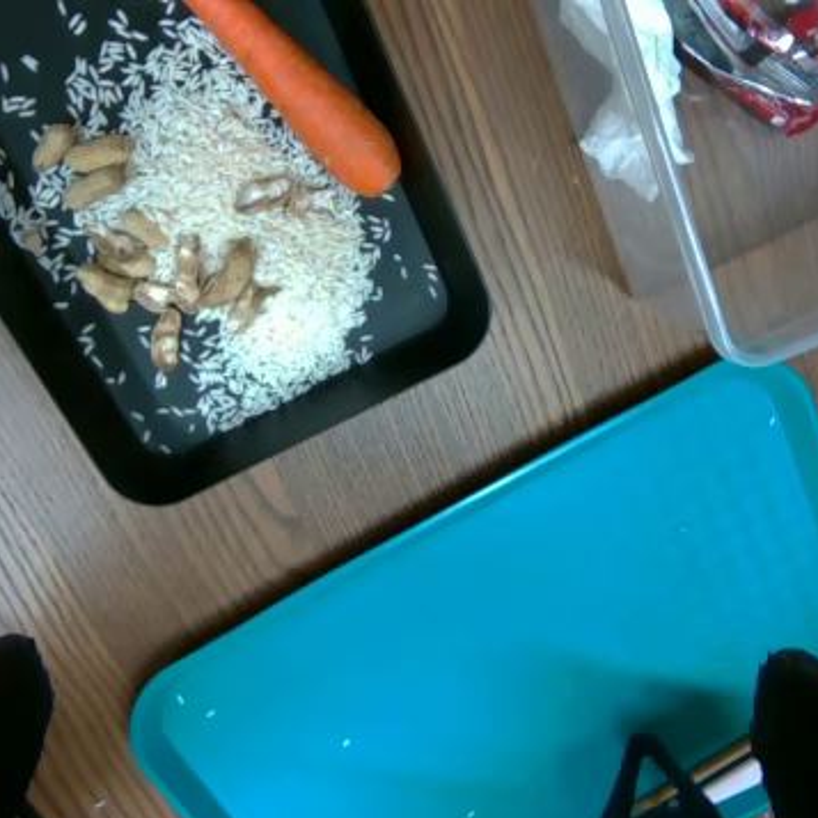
| the carrot distance from lens | 310 millimeters. |
| the teal tray at (562,622) range from camera | 428 millimeters. |
| hand lateral shift for the carrot | 28 millimeters to the left. |
| the carrot vertical displacement from fingertip boresight, wrist camera | 44 millimeters up. |
| forward reach from the gripper tips to the black tray at (163,459) | 242 millimeters. |
